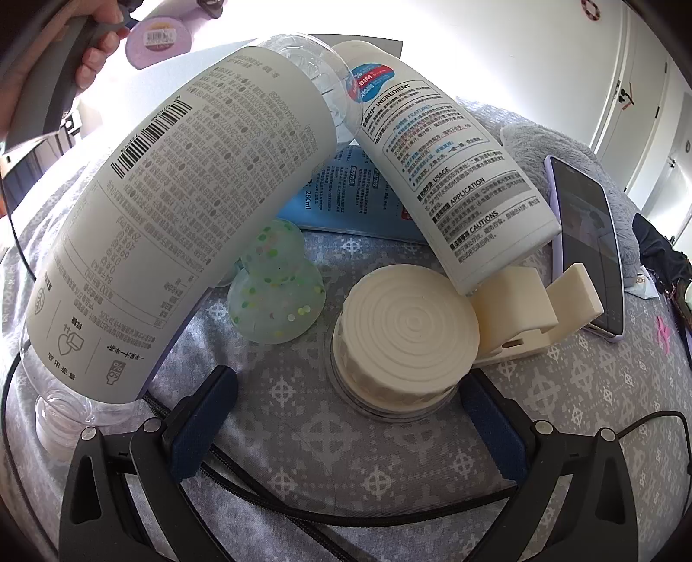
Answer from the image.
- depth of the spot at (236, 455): 8 cm
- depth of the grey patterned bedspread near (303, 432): 9 cm
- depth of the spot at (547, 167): 15 cm
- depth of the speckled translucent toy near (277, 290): 11 cm
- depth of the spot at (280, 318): 11 cm
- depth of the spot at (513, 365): 10 cm
